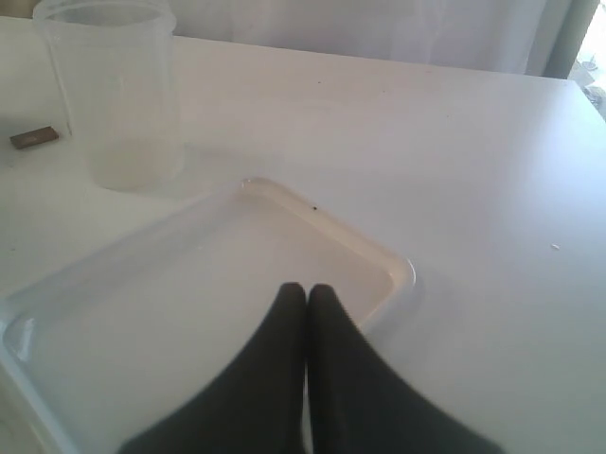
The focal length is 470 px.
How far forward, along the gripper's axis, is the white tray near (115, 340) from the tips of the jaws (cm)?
12.4 cm
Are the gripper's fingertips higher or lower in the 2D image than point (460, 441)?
higher
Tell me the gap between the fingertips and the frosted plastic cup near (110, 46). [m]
0.258 m
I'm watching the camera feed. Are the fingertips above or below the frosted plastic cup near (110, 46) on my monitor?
below
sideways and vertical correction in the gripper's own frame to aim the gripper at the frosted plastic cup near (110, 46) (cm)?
left 12.1 cm; up 6.5 cm
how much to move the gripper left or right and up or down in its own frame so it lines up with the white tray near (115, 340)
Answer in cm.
left 10.6 cm; down 9.0 cm
